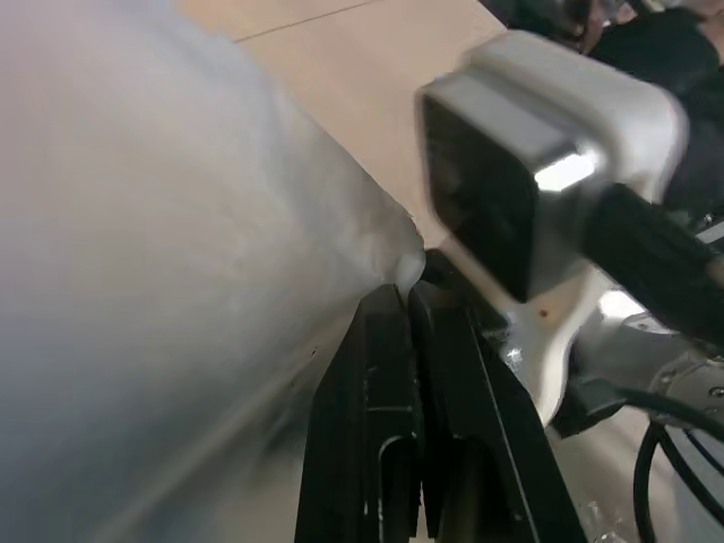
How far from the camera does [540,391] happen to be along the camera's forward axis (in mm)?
115

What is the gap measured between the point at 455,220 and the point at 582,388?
0.074m

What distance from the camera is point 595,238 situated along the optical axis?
74 millimetres

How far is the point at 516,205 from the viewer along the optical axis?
0.247 ft

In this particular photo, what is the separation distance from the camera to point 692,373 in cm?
17.8

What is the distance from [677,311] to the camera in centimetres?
6.4

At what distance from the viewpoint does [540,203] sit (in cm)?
7.1

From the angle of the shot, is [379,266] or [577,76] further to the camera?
[379,266]

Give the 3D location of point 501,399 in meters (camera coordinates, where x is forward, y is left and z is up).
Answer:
(0.063, -0.020, -0.018)

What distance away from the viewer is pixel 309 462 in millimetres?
59

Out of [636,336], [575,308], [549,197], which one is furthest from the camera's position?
[636,336]

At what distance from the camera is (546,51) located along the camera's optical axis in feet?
0.265

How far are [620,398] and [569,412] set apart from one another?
1.9 centimetres

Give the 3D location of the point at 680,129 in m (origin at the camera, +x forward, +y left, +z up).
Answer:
(0.071, -0.051, 0.023)

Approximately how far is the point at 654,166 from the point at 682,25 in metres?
1.150

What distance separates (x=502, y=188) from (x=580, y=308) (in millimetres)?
37

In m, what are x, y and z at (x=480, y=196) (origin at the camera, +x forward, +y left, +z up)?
(0.084, -0.022, 0.014)

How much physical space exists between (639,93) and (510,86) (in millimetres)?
20

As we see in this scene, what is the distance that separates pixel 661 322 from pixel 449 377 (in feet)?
0.112

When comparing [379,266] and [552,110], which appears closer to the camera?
[552,110]

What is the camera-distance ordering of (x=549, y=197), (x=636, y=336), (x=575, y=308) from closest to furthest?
(x=549, y=197) → (x=575, y=308) → (x=636, y=336)

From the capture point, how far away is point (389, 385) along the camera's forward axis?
6.3 centimetres

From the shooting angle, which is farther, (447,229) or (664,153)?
(447,229)
